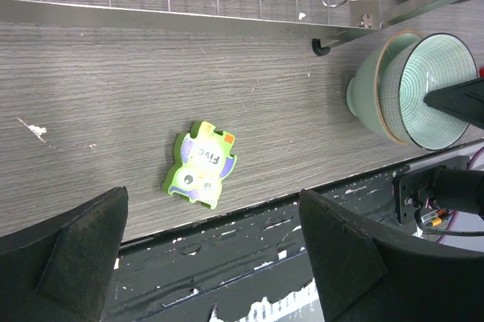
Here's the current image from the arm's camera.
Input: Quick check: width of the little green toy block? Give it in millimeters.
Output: Roughly 53 millimeters.
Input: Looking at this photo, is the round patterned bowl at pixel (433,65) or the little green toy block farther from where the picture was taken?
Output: It's the round patterned bowl.
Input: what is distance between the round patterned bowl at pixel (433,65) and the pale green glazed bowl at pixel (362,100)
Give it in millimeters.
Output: About 82 millimeters, straight-line.
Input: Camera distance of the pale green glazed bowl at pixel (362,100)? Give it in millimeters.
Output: Around 309 millimeters.
